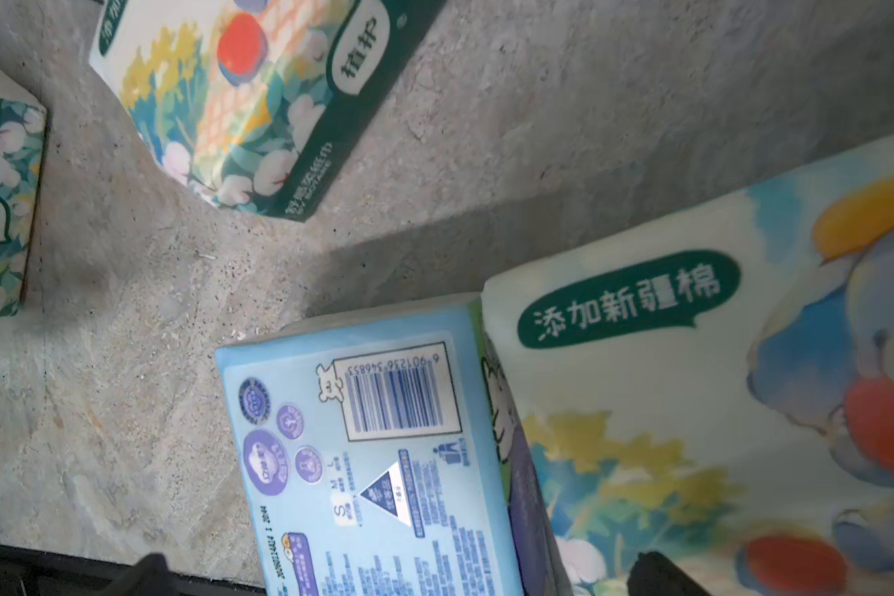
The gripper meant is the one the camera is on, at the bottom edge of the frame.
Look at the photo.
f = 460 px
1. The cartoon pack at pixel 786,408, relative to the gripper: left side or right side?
Right
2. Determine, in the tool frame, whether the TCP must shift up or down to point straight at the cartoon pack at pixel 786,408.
Up
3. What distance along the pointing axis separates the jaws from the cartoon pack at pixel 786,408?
Approximately 0.016 m
